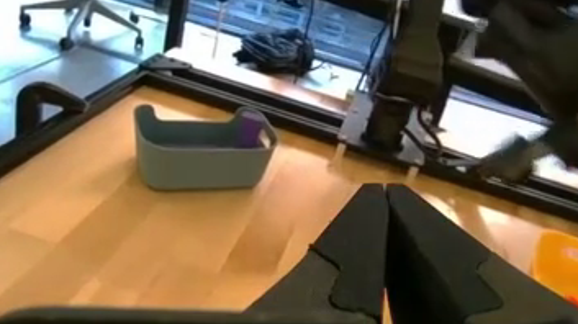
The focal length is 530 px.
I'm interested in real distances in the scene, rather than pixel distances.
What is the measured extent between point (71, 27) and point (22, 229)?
2.785 m

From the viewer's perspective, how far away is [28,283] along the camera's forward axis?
0.453 metres

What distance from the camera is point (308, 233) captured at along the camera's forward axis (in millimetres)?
586

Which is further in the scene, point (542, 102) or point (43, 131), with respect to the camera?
point (43, 131)

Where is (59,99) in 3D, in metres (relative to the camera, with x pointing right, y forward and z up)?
(-0.273, 0.654, 0.077)

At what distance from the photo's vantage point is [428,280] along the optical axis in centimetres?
7.0

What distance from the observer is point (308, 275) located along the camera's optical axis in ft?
0.224

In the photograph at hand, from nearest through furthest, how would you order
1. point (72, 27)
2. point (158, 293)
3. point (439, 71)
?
point (158, 293)
point (439, 71)
point (72, 27)

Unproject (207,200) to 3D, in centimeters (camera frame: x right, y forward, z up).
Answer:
(-8.8, 59.5, -4.1)

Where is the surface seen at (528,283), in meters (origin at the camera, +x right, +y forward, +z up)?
(0.029, 0.064, -0.015)

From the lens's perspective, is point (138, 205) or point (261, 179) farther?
point (261, 179)

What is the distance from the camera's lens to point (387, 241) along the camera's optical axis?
80 millimetres

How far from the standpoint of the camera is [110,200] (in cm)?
56.1

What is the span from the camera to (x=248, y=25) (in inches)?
140.11

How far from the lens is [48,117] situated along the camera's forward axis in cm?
66.5

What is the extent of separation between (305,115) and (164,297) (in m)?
0.405

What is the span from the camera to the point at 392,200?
9.3 cm

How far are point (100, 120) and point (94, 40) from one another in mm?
2626

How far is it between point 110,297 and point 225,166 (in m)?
0.189

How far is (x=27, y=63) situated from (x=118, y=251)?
2.493m

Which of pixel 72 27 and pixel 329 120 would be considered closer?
pixel 329 120

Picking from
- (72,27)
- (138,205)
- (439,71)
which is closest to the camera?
(138,205)

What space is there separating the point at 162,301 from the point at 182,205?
135mm
